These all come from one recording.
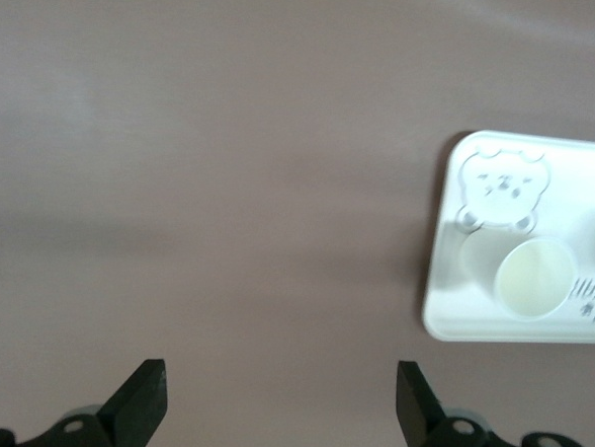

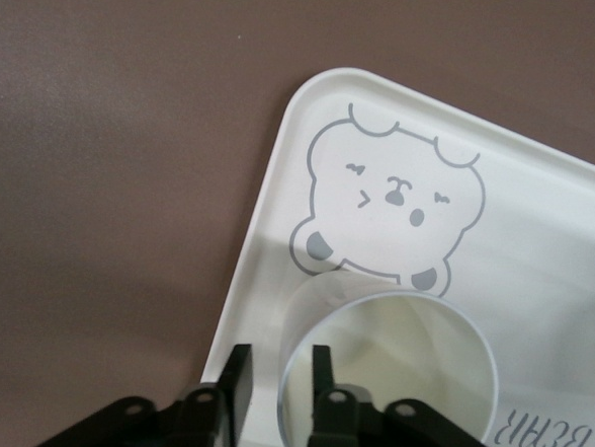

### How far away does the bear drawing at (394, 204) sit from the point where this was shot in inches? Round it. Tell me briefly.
Around 8 inches.

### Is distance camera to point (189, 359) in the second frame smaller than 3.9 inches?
No

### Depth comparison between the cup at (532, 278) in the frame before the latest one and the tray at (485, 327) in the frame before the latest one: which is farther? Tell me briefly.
Probably the tray.

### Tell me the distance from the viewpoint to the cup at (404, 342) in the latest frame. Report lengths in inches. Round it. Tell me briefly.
8 inches from the camera.

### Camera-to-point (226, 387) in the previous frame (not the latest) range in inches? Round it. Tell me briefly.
About 16 inches from the camera.

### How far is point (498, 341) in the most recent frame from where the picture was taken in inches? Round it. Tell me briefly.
It's roughly 9 inches from the lens.

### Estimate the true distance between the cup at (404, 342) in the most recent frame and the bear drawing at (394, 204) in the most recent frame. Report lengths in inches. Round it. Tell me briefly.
They're about 3 inches apart.

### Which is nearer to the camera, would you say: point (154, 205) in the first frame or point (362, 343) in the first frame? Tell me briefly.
The closer one is point (154, 205) in the first frame.

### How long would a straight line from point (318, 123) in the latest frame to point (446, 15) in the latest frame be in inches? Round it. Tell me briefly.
It comes to 4 inches.

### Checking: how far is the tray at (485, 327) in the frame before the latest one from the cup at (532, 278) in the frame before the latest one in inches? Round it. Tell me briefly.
4 inches or so.

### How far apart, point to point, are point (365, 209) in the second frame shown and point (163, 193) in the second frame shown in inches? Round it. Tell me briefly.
It comes to 4 inches.

